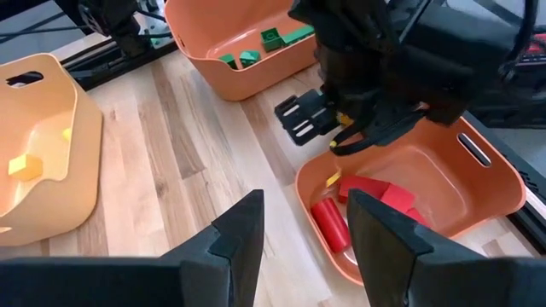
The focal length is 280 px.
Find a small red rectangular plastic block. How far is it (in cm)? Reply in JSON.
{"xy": [374, 187], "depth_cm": 33.9}
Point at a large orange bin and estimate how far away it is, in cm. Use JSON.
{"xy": [52, 118], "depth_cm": 52.9}
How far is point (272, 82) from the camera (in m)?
0.461
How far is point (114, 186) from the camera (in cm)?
44.2
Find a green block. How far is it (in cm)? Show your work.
Location: (247, 54)
Edges: (240, 61), (258, 52)
Span in the image = √((258 - 240)² + (61 - 52)²) = 20 px
Actual span ≈ 3.5 cm
Distance from the camera = focal length · actual span / span in the image = 280 · 3.5 / 20 = 49.0 cm
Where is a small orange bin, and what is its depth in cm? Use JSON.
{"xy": [467, 190], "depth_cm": 33.0}
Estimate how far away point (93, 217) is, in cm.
42.3
